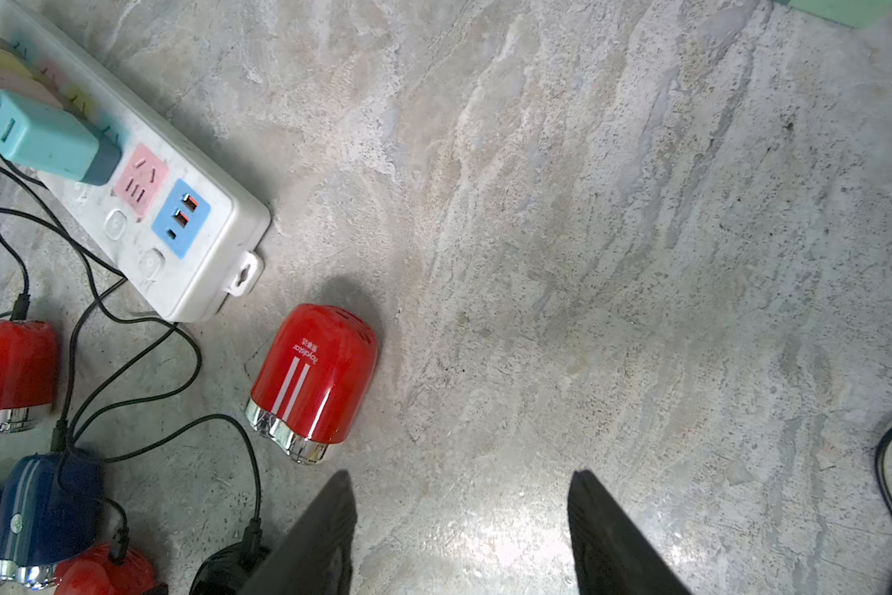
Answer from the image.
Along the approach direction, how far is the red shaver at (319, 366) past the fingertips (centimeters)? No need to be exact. The red shaver at (319, 366): 9 centimeters.
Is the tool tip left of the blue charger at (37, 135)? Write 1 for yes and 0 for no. 0
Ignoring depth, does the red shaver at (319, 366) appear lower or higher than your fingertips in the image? In the image, the red shaver at (319, 366) appears higher than the fingertips.
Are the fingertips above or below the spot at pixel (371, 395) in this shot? The fingertips appear below the spot at pixel (371, 395) in the shot.
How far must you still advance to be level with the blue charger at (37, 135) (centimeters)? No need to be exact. 15 centimeters along the approach axis.
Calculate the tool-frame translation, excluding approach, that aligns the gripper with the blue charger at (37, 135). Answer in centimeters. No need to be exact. The gripper should go 22 centimeters left and 6 centimeters up.
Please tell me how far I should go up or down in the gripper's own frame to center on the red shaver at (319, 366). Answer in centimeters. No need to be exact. The TCP, moving up or down in the end effector's frame to center on the red shaver at (319, 366), needs to go 4 centimeters down.
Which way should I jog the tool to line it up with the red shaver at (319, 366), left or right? Should be left.
